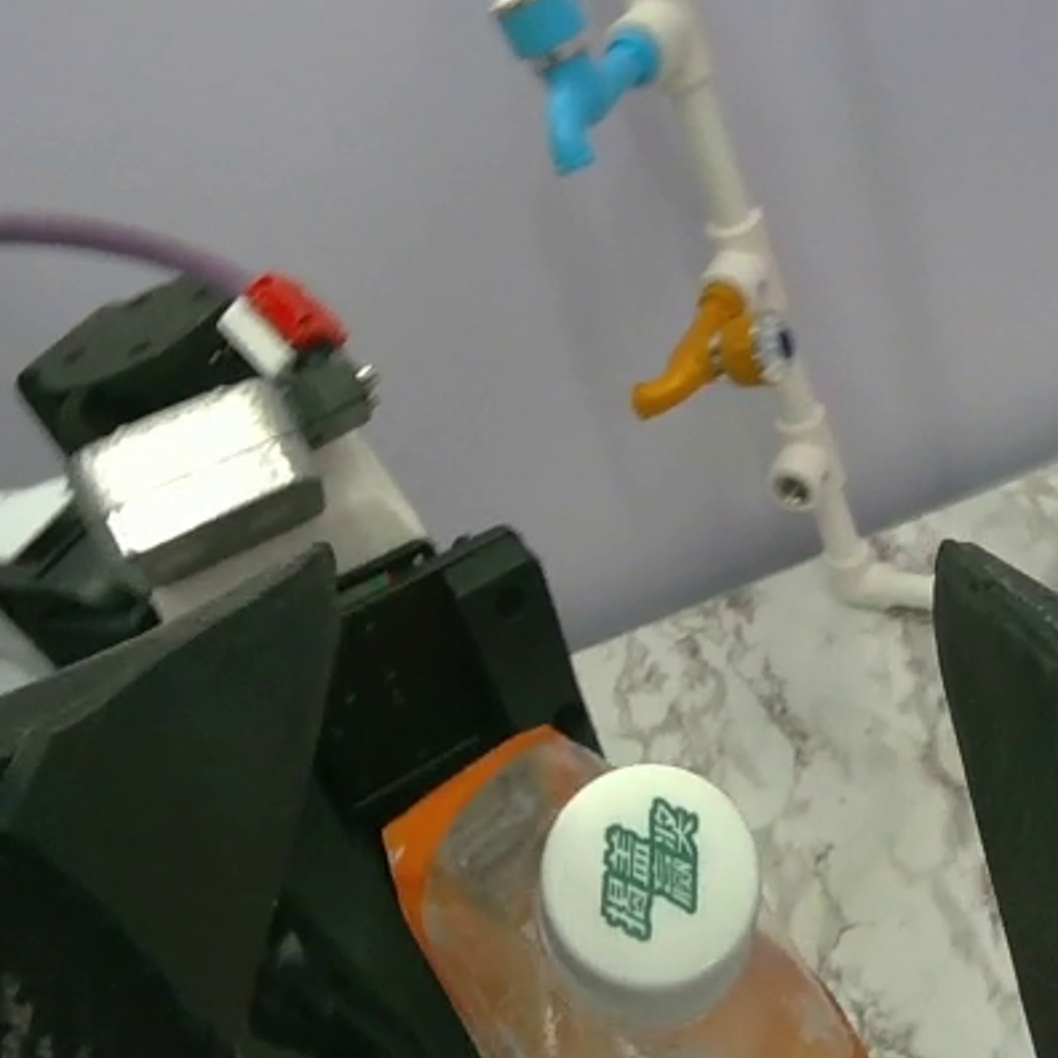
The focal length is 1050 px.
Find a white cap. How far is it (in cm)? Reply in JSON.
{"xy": [650, 864], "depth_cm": 13.2}
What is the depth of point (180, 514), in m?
0.19
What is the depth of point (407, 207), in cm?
67.4
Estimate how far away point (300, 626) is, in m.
0.13
